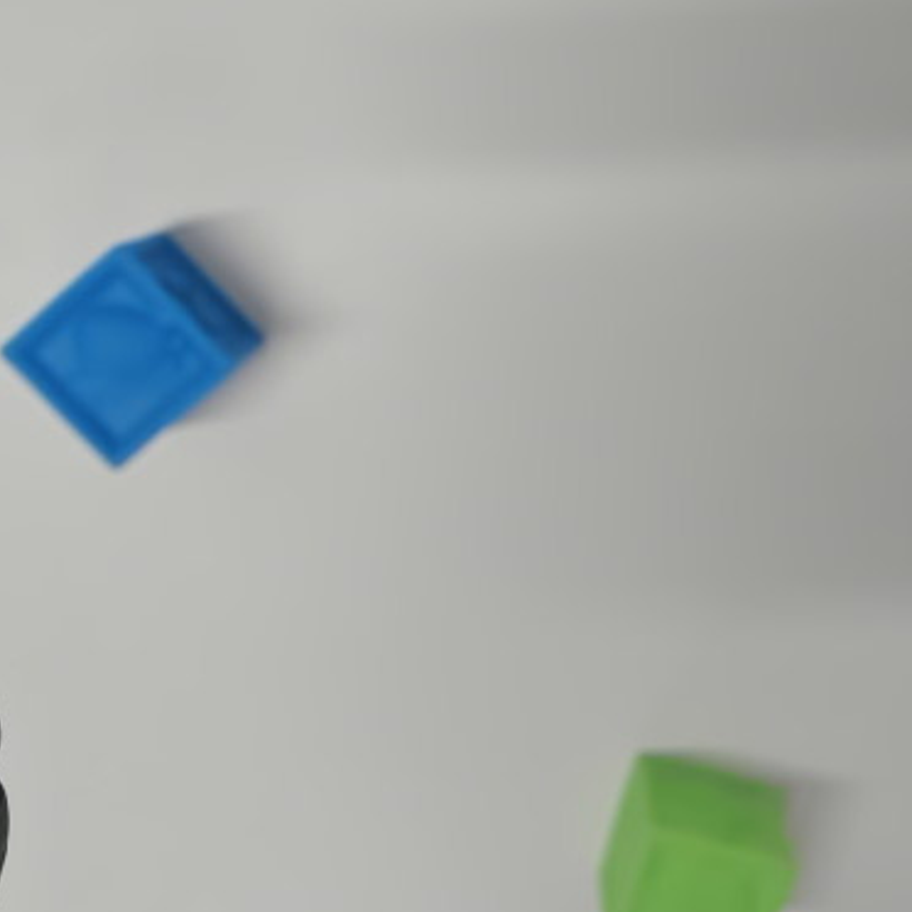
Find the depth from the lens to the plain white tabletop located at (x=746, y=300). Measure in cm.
~44.7 centimetres
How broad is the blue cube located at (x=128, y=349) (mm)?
~71 millimetres
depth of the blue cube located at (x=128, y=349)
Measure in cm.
~40.6 centimetres
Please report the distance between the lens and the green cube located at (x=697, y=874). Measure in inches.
~17.1 inches
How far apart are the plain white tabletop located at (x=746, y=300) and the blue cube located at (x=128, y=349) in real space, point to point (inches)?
~8.4 inches
